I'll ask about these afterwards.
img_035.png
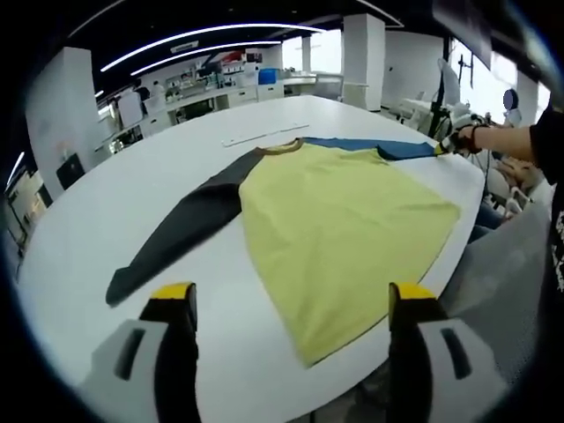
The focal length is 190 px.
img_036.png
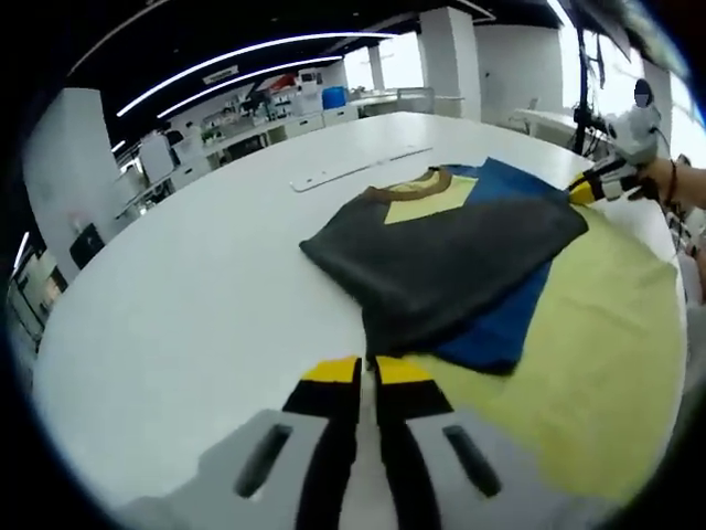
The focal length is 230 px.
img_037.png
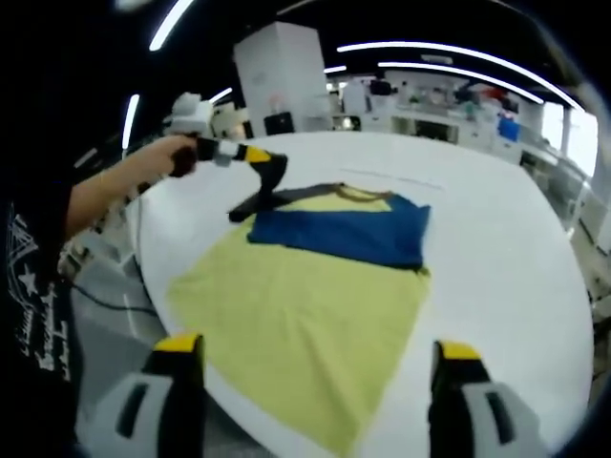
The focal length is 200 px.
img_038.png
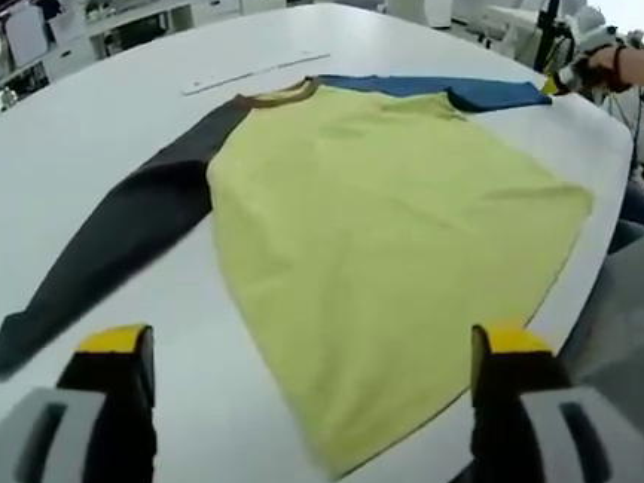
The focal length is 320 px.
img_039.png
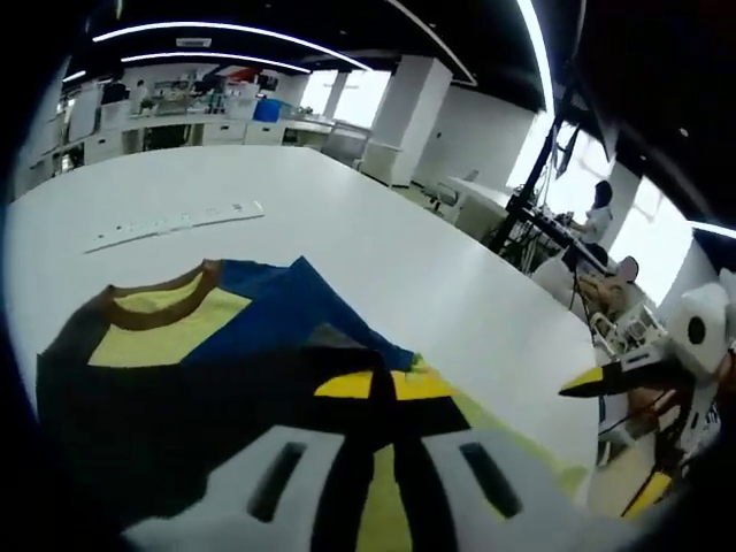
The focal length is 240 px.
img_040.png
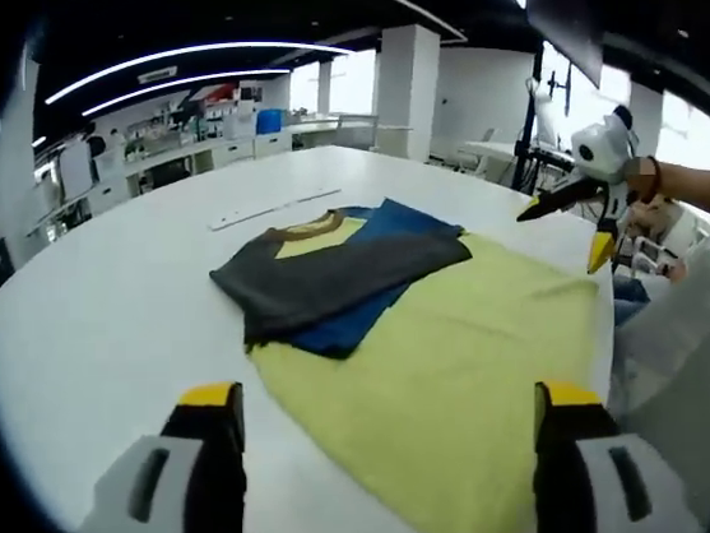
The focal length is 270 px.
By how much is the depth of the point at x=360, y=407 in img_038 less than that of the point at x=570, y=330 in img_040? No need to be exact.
5 centimeters
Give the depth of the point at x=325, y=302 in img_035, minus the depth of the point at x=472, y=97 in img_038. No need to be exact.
-23 centimeters
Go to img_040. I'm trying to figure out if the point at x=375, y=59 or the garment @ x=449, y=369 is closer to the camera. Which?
the garment @ x=449, y=369
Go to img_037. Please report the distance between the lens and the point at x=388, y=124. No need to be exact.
approximately 188 centimeters
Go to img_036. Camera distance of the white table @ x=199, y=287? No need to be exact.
approximately 22 centimeters
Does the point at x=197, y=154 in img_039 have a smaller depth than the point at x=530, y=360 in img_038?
no
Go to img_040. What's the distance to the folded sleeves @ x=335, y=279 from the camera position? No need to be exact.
approximately 29 centimeters
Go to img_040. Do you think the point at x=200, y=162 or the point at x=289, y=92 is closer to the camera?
the point at x=200, y=162
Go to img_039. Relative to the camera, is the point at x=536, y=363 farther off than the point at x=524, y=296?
no
